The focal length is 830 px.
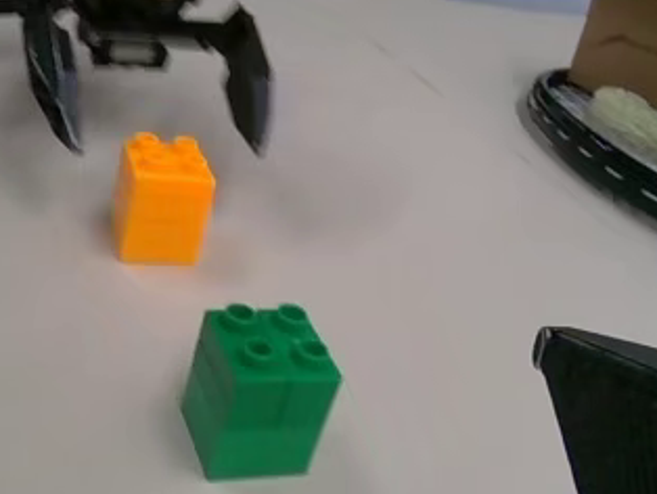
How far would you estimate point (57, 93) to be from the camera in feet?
1.02

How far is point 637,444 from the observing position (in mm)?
84

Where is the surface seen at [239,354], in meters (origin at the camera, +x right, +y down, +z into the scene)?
(-0.022, 0.027, 0.205)

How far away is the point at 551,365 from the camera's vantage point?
0.10 m

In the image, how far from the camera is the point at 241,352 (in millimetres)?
204

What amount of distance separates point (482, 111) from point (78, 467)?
0.42m

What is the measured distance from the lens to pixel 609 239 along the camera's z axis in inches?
16.74

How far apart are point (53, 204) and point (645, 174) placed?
318 millimetres

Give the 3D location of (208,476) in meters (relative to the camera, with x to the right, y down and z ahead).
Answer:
(-0.031, 0.060, 0.211)

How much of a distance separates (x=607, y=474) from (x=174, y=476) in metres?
0.14

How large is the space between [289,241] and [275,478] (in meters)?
0.13

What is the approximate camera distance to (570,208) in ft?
1.48

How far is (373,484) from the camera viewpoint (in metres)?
0.23

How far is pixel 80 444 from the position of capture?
0.21 meters

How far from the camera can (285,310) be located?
227 millimetres

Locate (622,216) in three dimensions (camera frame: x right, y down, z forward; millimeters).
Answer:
(152, -15, 463)
